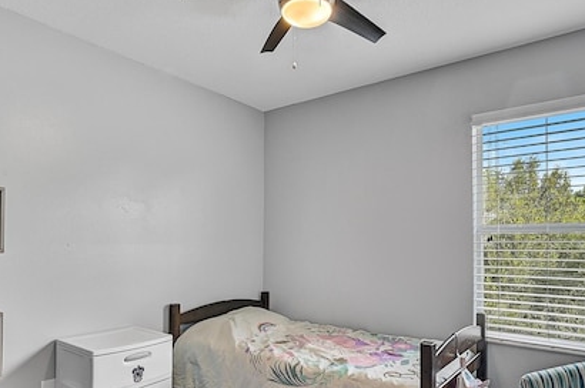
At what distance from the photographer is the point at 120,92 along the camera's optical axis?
3051 mm

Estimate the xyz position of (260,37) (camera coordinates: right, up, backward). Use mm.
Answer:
(-199, 979, -2777)

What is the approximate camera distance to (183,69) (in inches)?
129

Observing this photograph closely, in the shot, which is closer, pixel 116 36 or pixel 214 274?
pixel 116 36

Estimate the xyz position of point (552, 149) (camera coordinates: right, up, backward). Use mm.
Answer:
(1664, 278, -2651)

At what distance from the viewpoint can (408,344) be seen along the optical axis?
285 cm

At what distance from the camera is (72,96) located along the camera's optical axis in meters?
2.79

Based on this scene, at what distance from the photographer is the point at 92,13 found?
2.55m

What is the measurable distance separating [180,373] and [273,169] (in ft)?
6.71

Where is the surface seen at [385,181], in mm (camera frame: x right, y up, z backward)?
(756, 86, -3352)

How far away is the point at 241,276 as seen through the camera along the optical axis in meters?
3.84

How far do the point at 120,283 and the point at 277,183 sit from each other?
5.74ft

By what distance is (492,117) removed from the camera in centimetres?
287

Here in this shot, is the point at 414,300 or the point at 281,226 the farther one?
the point at 281,226

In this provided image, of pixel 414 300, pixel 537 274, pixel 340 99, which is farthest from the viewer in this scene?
pixel 340 99

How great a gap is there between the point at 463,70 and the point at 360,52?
778 mm

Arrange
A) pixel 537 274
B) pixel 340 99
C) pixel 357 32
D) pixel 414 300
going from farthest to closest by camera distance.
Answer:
pixel 340 99 > pixel 414 300 > pixel 537 274 > pixel 357 32

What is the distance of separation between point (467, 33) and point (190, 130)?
2151mm

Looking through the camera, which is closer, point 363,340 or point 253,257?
point 363,340

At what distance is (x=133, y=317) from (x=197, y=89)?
190 centimetres

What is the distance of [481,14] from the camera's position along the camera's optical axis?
8.06 feet

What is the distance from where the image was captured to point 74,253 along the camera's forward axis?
8.82ft

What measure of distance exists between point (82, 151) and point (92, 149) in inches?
2.8
